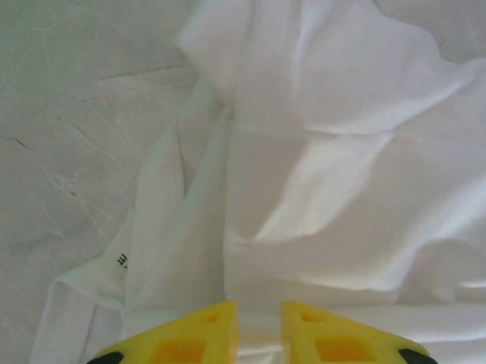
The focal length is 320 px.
The along-axis distance from the fingertips to the white cloth at [343, 163] works out to 0.038 meters.
In the photo, the white cloth at [343, 163] is found to the right of the gripper.
Measured in the wrist cam image, the white cloth at [343, 163]'s vertical distance from the end effector's aim line is 0.033 meters up.
